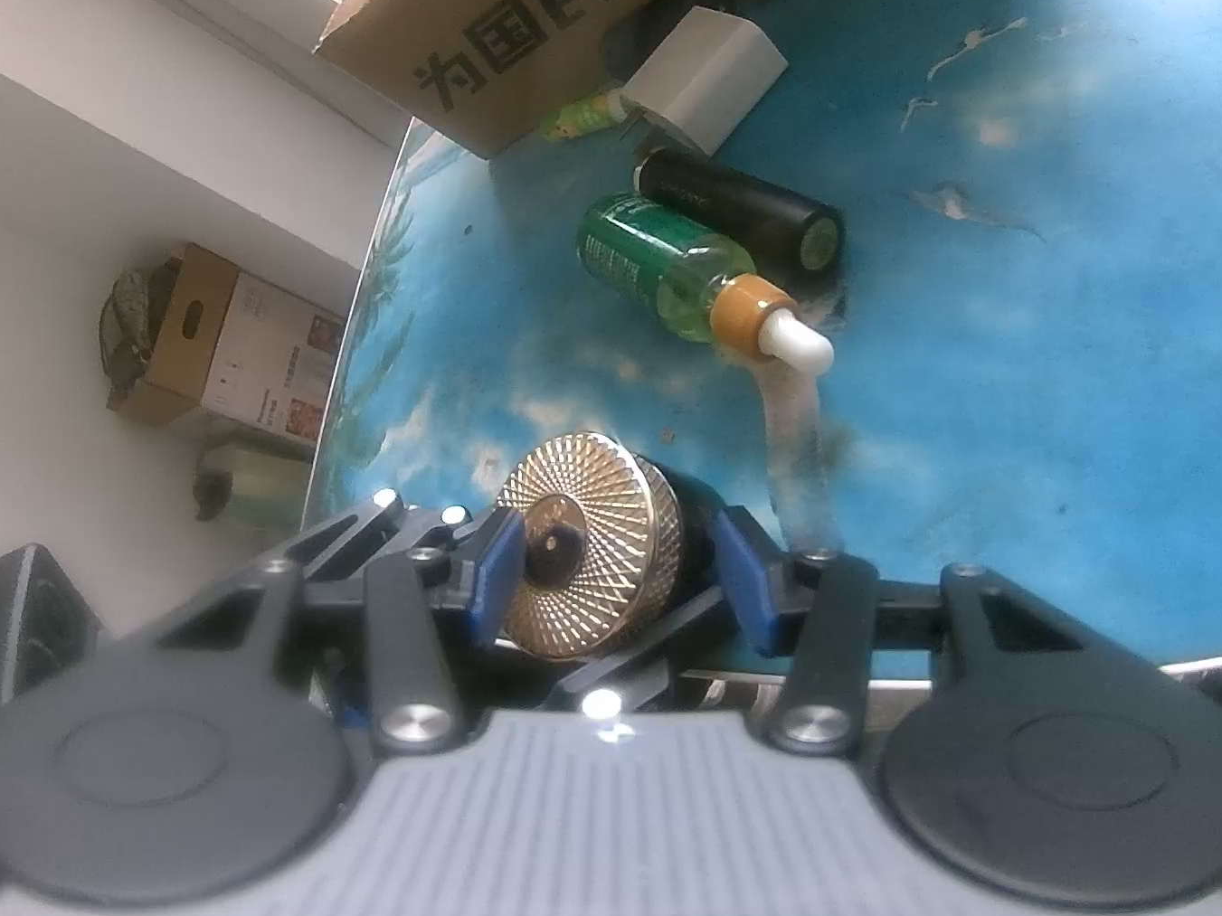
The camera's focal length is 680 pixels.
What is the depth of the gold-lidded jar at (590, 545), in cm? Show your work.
True size ~ 4.8 cm
Opposite edges: (583, 432), (598, 649)
Size in pixels = sqrt((598 - 583)**2 + (649 - 432)**2) = 218 px
Depth = focal length * true size / size in pixels = 680 * 4.8 / 218 = 15.0 cm
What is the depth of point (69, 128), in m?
0.822
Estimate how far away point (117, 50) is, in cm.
84.0
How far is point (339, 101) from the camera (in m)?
1.185
